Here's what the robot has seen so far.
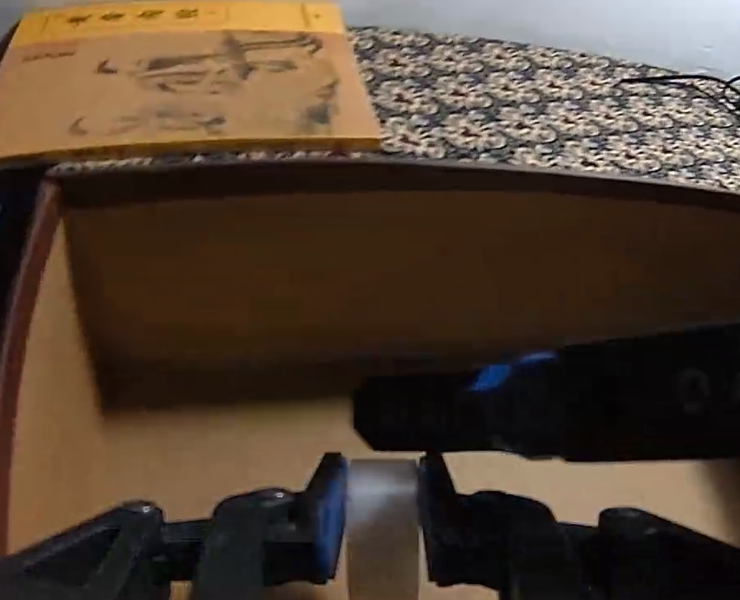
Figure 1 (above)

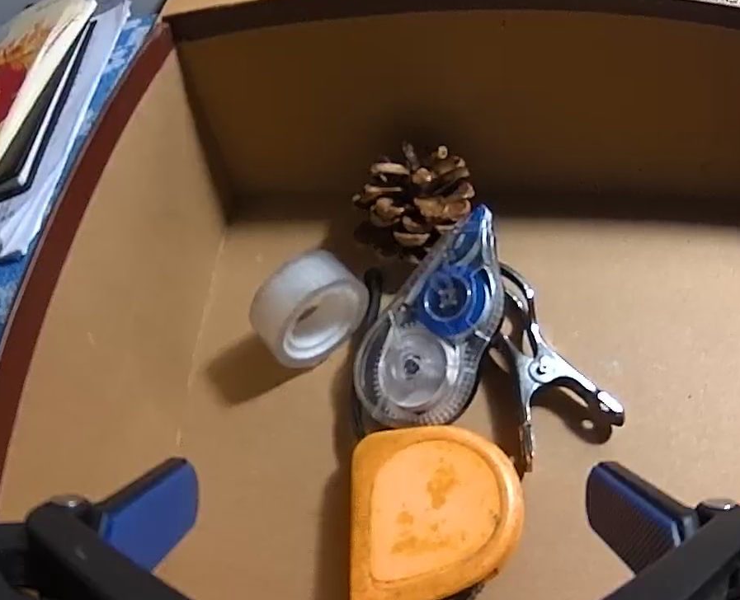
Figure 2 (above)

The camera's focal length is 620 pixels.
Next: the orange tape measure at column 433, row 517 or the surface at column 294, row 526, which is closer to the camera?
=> The orange tape measure at column 433, row 517
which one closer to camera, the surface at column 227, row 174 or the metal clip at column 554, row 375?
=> The metal clip at column 554, row 375
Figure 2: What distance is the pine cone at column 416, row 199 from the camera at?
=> 24.5 centimetres
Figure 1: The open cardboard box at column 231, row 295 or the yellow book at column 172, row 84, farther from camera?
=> The yellow book
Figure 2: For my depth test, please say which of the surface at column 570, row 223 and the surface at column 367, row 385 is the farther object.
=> The surface at column 570, row 223
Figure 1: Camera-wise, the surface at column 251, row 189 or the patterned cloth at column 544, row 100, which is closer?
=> The surface at column 251, row 189
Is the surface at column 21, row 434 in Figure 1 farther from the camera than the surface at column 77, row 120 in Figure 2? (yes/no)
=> No
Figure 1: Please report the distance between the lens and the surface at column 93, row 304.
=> 19.4 centimetres
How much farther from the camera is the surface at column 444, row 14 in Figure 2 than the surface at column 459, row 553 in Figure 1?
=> 11.7 centimetres
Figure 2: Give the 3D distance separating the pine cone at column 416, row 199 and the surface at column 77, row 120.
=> 28.6 centimetres
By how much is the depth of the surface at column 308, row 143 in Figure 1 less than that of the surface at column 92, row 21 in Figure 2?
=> 12.2 centimetres
